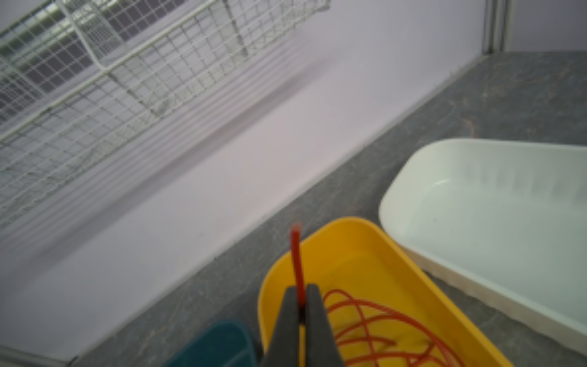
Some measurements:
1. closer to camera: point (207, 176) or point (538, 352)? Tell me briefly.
Point (538, 352) is nearer.
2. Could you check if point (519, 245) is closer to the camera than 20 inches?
yep
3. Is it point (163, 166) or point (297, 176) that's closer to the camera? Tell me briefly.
Should be point (163, 166).
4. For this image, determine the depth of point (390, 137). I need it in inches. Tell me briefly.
Looks like 17 inches.
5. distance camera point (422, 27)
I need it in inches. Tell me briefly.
About 17 inches from the camera.
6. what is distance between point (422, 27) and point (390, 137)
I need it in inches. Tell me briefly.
Just about 9 inches.
